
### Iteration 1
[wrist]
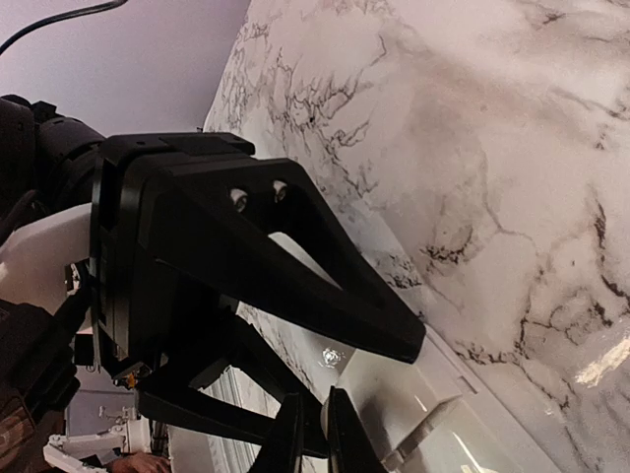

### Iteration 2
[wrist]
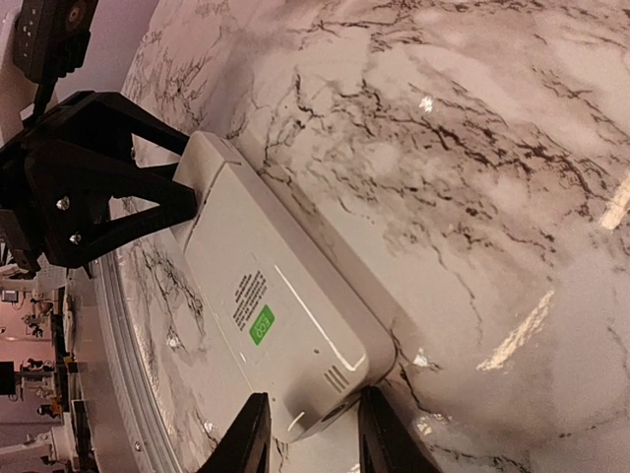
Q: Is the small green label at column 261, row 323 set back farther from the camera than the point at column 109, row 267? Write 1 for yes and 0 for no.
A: 0
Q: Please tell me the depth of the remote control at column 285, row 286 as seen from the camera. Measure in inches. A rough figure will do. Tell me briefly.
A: 4 in from the camera.
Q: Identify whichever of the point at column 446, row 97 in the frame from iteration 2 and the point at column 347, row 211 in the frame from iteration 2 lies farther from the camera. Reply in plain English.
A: The point at column 347, row 211 in the frame from iteration 2.
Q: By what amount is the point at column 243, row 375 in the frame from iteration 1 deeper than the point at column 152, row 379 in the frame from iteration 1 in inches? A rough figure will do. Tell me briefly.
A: Depth difference is 5 in.
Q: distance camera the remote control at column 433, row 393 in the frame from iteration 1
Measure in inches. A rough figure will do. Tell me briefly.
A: It's roughly 3 in from the lens.
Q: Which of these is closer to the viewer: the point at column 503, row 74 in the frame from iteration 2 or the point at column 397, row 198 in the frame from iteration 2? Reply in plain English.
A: Going with the point at column 503, row 74 in the frame from iteration 2.
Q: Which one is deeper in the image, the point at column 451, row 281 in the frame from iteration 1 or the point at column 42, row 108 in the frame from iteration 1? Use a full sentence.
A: I'd go with the point at column 42, row 108 in the frame from iteration 1.
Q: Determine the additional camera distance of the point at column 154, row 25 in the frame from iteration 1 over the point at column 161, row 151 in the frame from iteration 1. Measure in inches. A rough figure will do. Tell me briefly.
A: The gap is 14 in.
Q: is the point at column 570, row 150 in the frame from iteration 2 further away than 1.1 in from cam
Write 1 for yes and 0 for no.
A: 1
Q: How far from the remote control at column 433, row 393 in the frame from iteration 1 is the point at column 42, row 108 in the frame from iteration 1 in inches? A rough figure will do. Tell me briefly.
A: 10 in
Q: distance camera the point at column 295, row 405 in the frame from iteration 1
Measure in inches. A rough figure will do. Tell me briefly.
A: That's 3 in.
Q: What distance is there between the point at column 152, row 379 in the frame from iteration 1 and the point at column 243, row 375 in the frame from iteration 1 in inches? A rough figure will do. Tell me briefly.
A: Best guess: 6 in.
